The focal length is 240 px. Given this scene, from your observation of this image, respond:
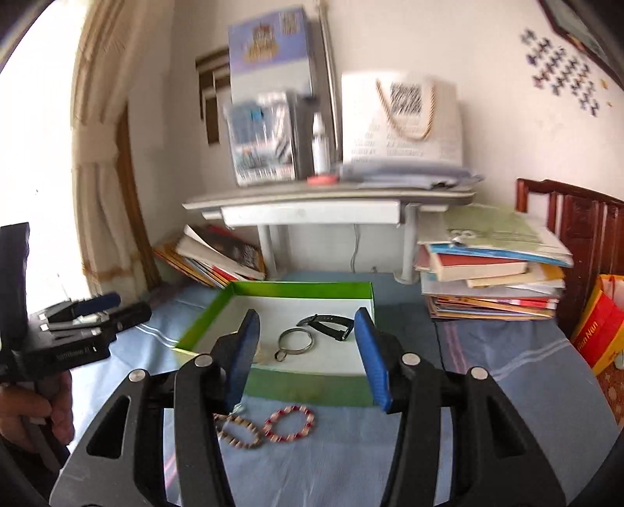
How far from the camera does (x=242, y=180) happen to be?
1.482 feet

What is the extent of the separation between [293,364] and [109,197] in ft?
1.664

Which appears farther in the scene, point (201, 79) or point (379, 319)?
point (201, 79)

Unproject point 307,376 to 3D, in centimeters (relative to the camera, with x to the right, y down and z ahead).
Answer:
(-0.1, 13.6, 24.0)

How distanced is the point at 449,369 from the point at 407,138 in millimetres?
393

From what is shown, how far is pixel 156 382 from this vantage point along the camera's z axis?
6.4 cm

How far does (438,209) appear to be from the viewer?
28.8 centimetres

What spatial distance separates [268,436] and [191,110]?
2.567 ft

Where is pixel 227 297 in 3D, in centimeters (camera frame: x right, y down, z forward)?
(-15.8, 8.5, 44.3)

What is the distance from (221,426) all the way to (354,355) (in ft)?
0.733

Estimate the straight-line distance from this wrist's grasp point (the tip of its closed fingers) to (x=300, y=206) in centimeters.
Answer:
19.9

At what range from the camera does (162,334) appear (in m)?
0.409

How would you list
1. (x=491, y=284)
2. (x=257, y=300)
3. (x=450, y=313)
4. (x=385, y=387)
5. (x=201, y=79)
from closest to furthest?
(x=385, y=387)
(x=491, y=284)
(x=450, y=313)
(x=257, y=300)
(x=201, y=79)

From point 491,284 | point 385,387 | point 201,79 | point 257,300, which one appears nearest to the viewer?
point 385,387

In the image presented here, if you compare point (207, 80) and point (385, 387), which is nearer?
point (385, 387)

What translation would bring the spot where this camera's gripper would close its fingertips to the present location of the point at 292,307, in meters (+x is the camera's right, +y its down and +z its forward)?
(-0.032, 0.065, 0.314)

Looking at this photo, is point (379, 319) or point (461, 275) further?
point (379, 319)

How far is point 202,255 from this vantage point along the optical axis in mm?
513

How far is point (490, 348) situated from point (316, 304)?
323 mm

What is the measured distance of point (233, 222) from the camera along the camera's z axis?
338 millimetres

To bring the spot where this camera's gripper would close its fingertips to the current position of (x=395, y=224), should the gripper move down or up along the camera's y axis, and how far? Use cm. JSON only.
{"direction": "up", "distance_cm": 7.2}

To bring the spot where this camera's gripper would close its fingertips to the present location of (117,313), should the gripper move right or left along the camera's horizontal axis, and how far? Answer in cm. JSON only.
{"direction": "left", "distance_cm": 14.9}

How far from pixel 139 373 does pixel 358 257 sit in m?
0.596

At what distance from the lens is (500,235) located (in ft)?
0.994

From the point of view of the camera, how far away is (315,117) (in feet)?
1.299

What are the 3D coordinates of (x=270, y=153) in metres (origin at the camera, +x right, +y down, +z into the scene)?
(-0.070, -0.187, 0.418)

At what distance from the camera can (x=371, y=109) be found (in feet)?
1.217
